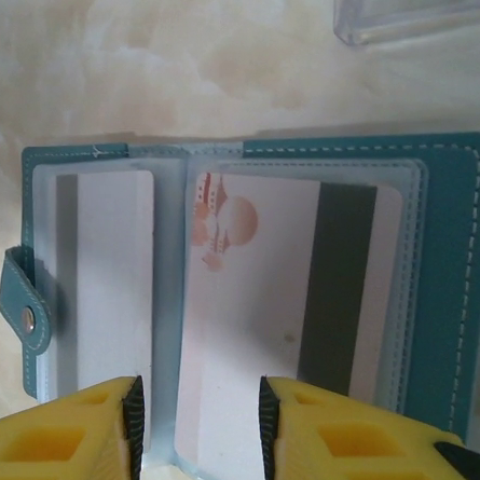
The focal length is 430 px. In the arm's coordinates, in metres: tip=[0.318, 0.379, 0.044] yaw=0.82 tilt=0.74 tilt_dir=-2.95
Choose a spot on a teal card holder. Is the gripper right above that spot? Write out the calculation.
Teal card holder: at (448, 287)
Going straight down, the gripper lands at: (251, 369)
Gap right in the picture: about 0.044 m
Gap up in the picture: about 0.025 m
Picture right, in the arm's axes = (cos(yaw), sin(yaw)) = (cos(0.82), sin(0.82)) = (0.682, 0.731)
Picture up, in the arm's axes = (-sin(yaw), cos(yaw)) = (-0.731, 0.682)
Move = gap right * picture right + gap up * picture up = 0.044 * (0.682, 0.731) + 0.025 * (-0.731, 0.682) = (0.012, 0.049) m
New position = tip + move = (0.318, 0.379) + (0.012, 0.049) = (0.330, 0.428) m
Distance to move = sqrt(0.012^2 + 0.049^2) = 0.050 m
Lined up (within 0.02 m)? 0.050 >= 0.02, so no
